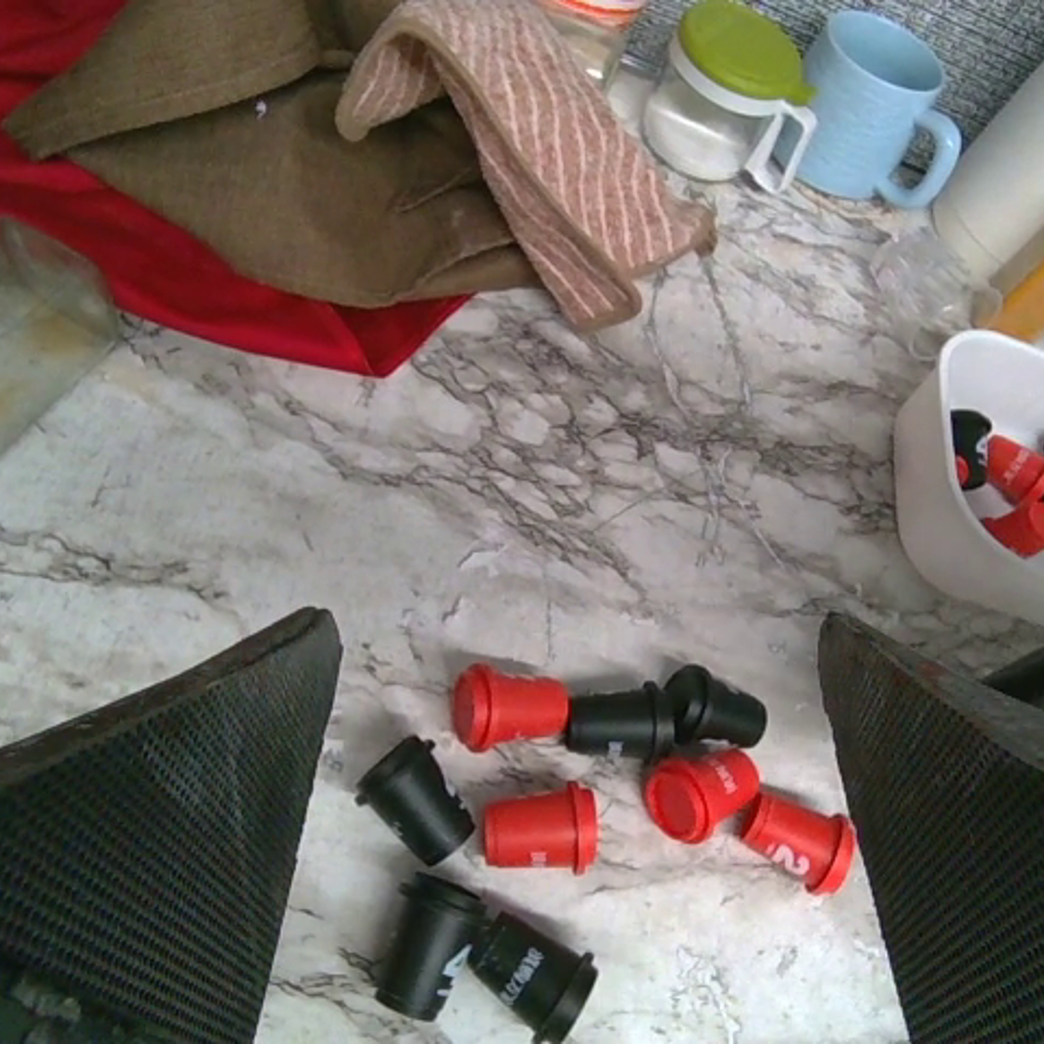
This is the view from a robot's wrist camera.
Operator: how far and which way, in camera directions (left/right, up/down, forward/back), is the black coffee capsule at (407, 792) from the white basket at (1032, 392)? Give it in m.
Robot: left: 0.347, then down: 0.183, then back: 0.214
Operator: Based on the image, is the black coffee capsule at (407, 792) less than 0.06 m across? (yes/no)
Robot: yes
